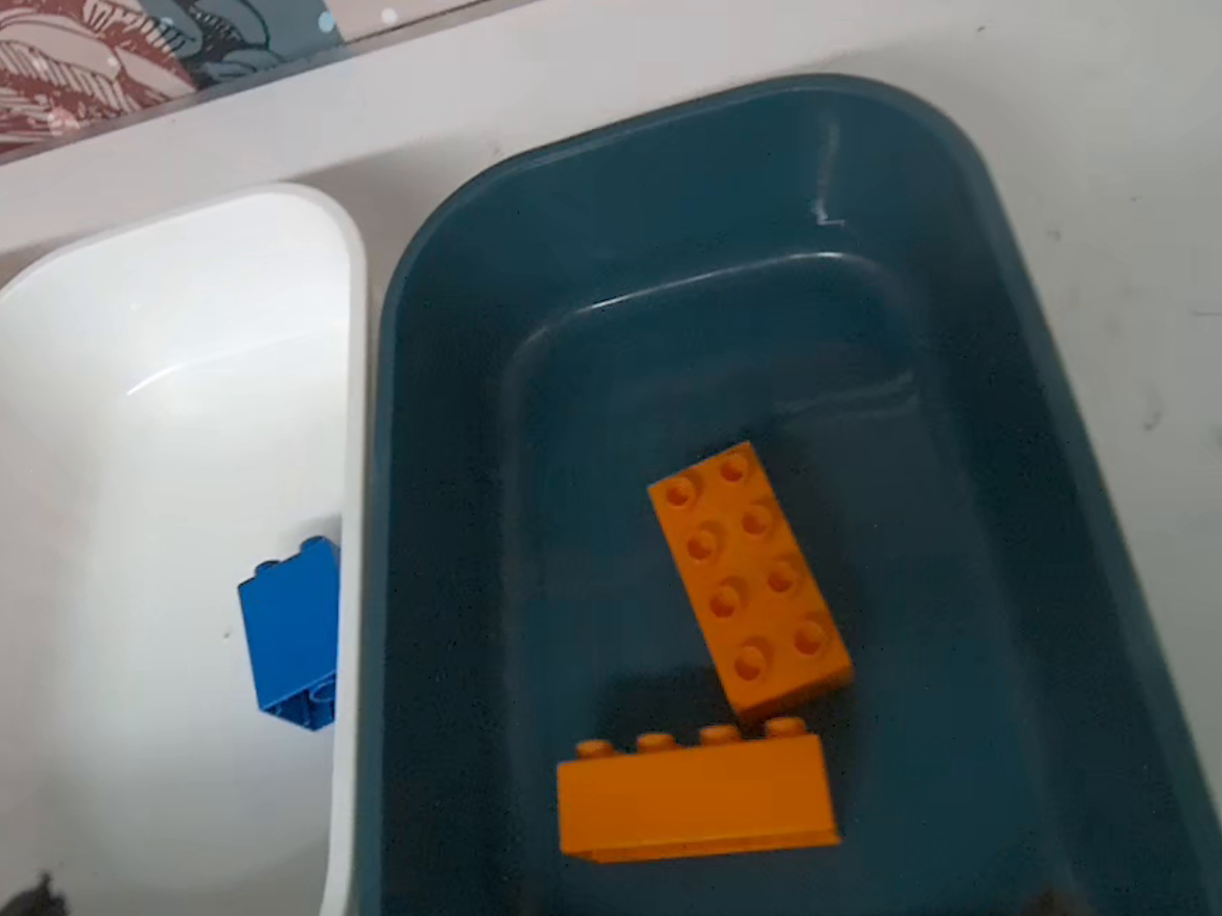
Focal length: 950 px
Question: With the gripper at the image centre, which of its sides is more likely to bump the white tub located at <141, 453>, left or right?
Answer: Left

Question: From the camera's view, does putting your hand on the right side of the blue brick located at <289, 599> and pushing move the blue brick located at <289, 599> toward the orange lego located at <776, 645>?
Answer: No

Question: Tallying items from right to left across the image, does the blue brick located at <289, 599> get tallied before the orange lego located at <776, 645>?
Answer: No

Question: Someone directly in front of the camera, looking back at it, wants to face the white tub located at <141, 453>. Should they turn right or left?
Answer: Right

